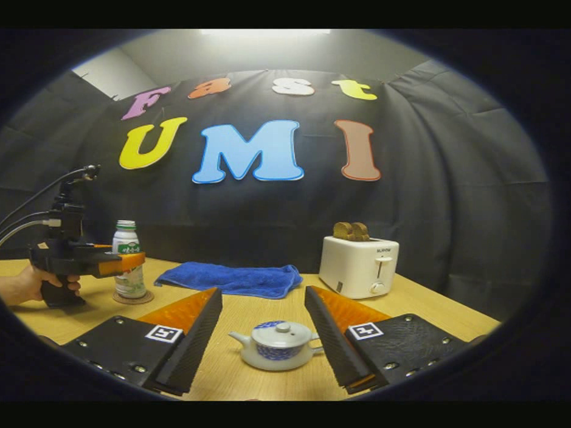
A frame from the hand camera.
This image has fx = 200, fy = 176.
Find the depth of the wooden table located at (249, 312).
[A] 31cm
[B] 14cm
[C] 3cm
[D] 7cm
[A]
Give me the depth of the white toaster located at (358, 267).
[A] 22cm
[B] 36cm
[B]
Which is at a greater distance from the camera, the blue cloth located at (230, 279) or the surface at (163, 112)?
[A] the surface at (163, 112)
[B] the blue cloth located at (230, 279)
[A]
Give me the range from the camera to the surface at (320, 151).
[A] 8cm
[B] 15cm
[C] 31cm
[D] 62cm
[D]
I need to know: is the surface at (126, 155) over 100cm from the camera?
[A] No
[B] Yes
[A]
